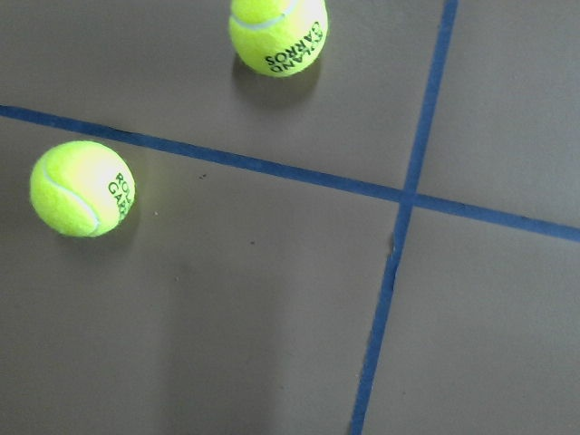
Depth of the spot at pixel (470, 126) from the viewer, in centimeters?
=> 31.8 cm
Camera-to-spot at pixel (396, 343) range, in centimeters?
=> 32.3 cm
Along the viewing direction, how far away is the spot at pixel (64, 198), in centimeters?
=> 27.3 cm
Checking: how far is the spot at pixel (301, 133) from the spot at pixel (173, 295), in centimeters?
=> 16.4 cm
